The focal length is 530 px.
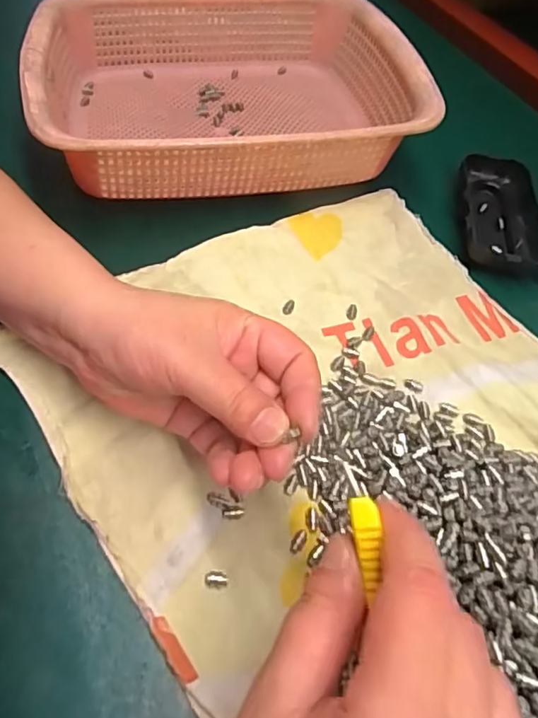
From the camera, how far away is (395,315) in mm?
356

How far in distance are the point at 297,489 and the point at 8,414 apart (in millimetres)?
160

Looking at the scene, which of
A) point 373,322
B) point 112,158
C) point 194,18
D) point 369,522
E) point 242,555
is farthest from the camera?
point 194,18

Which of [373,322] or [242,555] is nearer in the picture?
[242,555]

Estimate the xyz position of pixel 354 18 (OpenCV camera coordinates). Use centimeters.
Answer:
(7.7, -30.0, 42.3)

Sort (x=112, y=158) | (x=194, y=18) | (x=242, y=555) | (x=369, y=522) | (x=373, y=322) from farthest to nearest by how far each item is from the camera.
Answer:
(x=194, y=18), (x=373, y=322), (x=112, y=158), (x=242, y=555), (x=369, y=522)

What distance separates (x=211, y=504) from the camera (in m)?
0.287

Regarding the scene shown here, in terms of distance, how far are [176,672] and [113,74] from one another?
17.59 inches

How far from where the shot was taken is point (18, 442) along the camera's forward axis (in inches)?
11.22

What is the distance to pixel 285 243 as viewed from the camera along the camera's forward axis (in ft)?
1.186

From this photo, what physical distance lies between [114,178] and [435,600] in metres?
0.292

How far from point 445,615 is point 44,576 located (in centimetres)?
17.7

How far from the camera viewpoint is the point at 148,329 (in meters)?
0.231

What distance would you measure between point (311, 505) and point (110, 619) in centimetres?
10.5

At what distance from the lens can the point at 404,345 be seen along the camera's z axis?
34.9 centimetres

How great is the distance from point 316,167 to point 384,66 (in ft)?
0.426

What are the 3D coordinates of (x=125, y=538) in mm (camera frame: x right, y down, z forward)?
(-71, 82, 274)

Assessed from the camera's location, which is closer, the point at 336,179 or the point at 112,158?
the point at 112,158

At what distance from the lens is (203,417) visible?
0.266 m

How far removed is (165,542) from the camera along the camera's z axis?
0.901ft

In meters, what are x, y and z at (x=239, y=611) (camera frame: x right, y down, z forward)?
(-0.015, 0.108, 0.267)

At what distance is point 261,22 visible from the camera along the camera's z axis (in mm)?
438

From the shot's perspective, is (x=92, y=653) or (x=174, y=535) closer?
(x=92, y=653)
